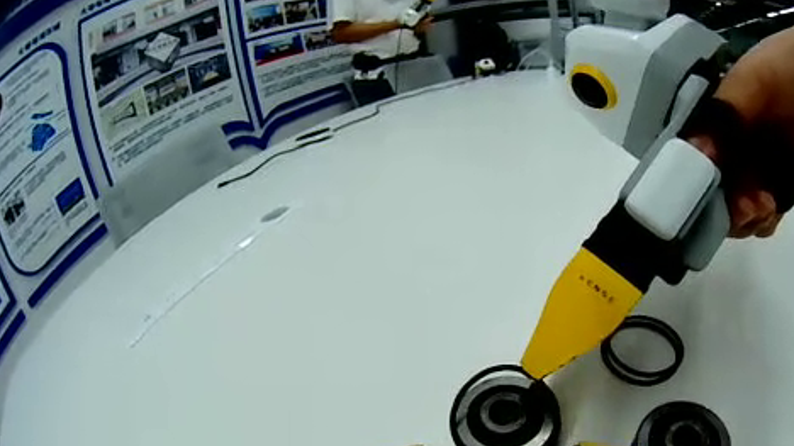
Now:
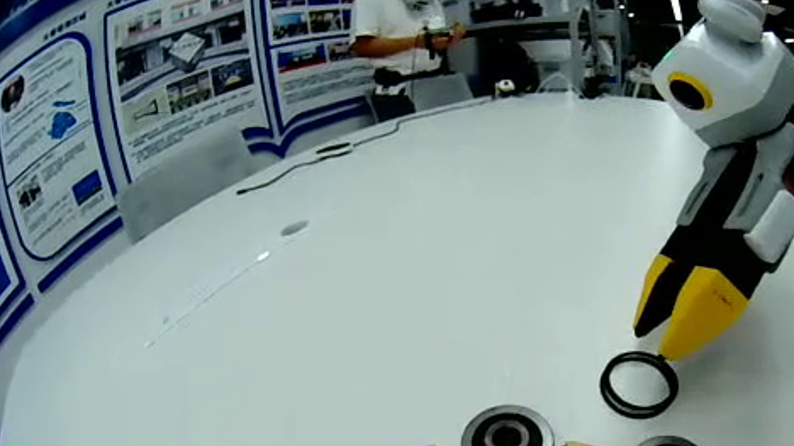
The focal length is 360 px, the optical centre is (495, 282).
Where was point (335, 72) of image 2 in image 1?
[313, 61]
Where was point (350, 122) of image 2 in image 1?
[330, 110]
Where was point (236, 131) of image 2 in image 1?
[216, 127]
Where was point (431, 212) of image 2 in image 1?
[414, 188]
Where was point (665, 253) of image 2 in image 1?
moved
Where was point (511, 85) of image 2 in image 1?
[491, 64]
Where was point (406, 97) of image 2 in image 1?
[385, 81]
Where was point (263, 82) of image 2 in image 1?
[241, 76]
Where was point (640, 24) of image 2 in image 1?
hidden
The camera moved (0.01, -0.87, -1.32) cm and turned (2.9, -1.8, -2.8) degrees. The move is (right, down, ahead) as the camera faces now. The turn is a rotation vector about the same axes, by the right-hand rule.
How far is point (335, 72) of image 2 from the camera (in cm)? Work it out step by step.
Same point in image 1: (313, 61)
Lens distortion: too large to triangulate
Depth by eye ≈ 199.3 cm
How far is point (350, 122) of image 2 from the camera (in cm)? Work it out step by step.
Same point in image 1: (330, 110)
Lens distortion: too large to triangulate
Depth by eye ≈ 227.6 cm
